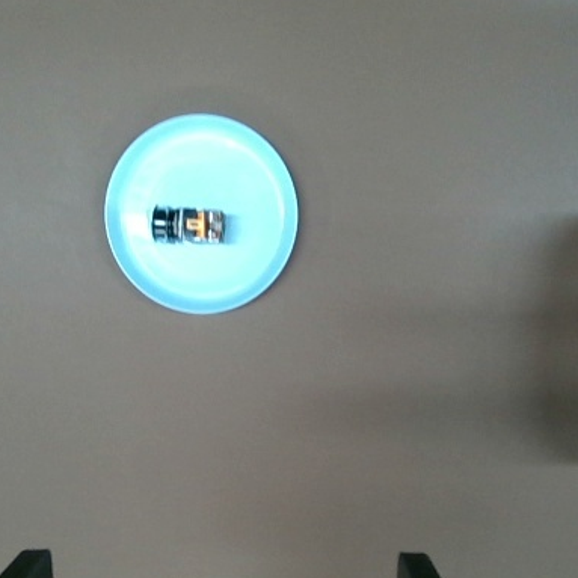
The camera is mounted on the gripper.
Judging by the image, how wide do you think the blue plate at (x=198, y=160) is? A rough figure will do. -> About 0.19 metres
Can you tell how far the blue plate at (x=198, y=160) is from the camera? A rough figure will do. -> About 0.56 metres
